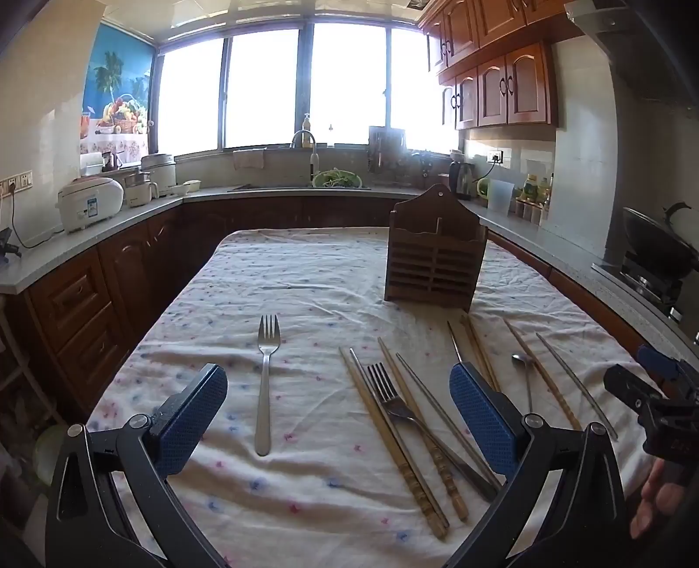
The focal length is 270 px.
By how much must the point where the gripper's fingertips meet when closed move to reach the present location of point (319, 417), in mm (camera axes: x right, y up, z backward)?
(-14, -79, -87)

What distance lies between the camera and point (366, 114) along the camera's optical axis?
1.600 m

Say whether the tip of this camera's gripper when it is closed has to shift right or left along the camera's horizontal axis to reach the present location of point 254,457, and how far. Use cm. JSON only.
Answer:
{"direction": "left", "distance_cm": 6.4}

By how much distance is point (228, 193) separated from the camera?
1289 mm

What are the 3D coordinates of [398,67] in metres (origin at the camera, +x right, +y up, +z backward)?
(0.438, 1.545, -1.392)

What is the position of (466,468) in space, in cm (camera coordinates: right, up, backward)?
(10.4, -14.4, -16.0)

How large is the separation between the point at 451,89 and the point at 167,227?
1833 mm

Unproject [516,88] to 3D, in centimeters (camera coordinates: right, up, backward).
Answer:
(77.1, 85.1, -71.5)

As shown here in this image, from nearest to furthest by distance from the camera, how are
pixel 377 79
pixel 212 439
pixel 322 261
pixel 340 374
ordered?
pixel 212 439 < pixel 340 374 < pixel 322 261 < pixel 377 79

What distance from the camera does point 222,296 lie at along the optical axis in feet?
1.322

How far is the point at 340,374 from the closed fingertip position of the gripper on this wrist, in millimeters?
148

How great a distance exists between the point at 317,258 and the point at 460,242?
0.304m

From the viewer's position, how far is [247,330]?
0.328 metres

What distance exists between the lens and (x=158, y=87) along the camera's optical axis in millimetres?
1312

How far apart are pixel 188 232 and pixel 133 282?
58.1cm

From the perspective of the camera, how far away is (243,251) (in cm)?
59.6

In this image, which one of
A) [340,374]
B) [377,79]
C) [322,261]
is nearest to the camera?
[340,374]

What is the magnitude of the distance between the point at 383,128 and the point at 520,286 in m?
1.490

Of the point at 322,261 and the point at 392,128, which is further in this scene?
the point at 392,128

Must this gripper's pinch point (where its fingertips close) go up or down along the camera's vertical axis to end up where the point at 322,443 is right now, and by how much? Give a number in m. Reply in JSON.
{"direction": "down", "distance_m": 0.091}

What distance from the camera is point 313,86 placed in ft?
4.834

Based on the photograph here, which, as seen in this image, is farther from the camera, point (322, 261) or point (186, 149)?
point (186, 149)

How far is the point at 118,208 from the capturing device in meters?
0.912

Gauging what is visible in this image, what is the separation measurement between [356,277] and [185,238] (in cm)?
121.7

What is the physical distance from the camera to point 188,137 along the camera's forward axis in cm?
159.1

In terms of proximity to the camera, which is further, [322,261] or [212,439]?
[322,261]

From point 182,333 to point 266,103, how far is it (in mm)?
1838
